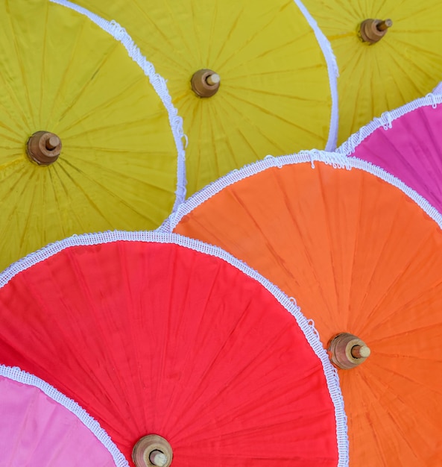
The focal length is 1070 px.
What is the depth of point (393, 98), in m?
2.106
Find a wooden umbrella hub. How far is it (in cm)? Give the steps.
Pixel: (347, 350)
Endpoints: (328, 348), (369, 354)
Span in the image = √((369 - 328)² + (354 - 348)²) = 41 px
True span ≈ 6.0 cm
Distance from the camera = focal length × true span / span in the image = 1070 × 6.0 / 41 = 156.6 cm
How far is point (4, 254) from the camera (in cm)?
161.4
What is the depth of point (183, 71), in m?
1.823
